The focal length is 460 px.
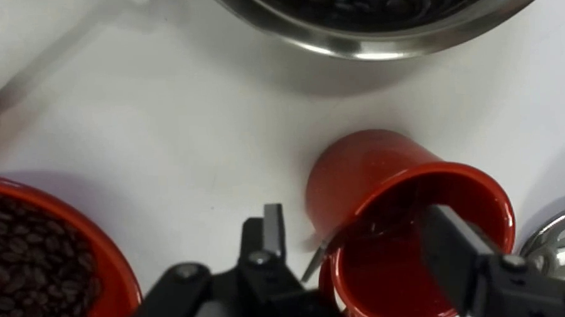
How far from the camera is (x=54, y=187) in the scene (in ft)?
0.841

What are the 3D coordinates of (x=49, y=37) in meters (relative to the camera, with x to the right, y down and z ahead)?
(-0.109, -0.057, 0.216)

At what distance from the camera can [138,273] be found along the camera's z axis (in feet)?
0.928

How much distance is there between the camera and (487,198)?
0.745 ft

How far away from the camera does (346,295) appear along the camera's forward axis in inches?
9.38

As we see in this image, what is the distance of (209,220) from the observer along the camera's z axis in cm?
28.1

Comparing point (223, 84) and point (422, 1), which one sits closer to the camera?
point (422, 1)

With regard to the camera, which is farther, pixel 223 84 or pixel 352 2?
pixel 223 84

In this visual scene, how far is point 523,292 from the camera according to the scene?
0.107 meters

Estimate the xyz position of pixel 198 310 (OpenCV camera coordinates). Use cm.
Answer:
(-1.9, 3.5, 10.4)

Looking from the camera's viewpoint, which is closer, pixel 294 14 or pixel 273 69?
pixel 294 14

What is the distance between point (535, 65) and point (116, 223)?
26.9 centimetres

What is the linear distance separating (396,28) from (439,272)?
4.23 inches

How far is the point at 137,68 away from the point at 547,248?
26.9cm

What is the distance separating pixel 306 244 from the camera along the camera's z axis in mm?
298

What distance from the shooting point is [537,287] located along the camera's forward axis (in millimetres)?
115

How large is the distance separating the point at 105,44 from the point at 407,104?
0.173 metres

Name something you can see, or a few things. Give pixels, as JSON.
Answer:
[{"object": "thin spoon", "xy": [316, 260]}]
